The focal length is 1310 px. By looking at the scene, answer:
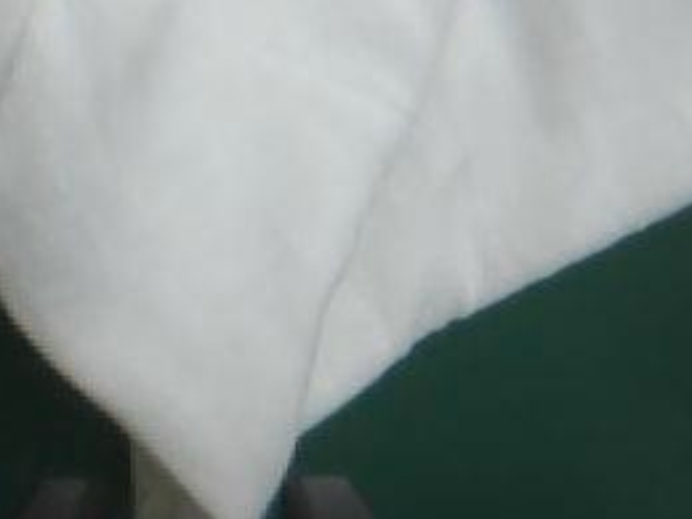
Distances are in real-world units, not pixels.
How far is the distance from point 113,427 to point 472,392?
0.058 metres

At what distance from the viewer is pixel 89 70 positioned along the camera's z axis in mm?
146

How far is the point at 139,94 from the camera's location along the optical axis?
150mm

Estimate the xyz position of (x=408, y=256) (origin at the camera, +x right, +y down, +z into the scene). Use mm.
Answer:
(9, 0, 187)

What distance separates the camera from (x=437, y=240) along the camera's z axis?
0.626 feet

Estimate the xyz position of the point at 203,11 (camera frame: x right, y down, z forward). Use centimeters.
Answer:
(-1.7, -3.0, 15.6)

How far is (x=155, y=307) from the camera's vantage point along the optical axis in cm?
15.1

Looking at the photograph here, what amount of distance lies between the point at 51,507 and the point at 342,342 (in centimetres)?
8.2

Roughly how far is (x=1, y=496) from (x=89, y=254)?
0.068 metres

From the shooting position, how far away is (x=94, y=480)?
0.204 meters

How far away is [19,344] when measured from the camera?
0.193m

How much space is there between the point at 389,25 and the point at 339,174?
2.1 centimetres

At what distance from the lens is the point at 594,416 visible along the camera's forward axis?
22.7 centimetres

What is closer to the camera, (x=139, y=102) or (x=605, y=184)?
(x=139, y=102)

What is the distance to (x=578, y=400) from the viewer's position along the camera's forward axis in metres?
0.224

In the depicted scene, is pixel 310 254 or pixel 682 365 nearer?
pixel 310 254

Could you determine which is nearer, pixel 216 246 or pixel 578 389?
pixel 216 246

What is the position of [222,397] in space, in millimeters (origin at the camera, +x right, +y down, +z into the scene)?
(-15, 16, 155)

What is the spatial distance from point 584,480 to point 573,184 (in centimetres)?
5.8

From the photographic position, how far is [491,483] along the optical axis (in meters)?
0.224
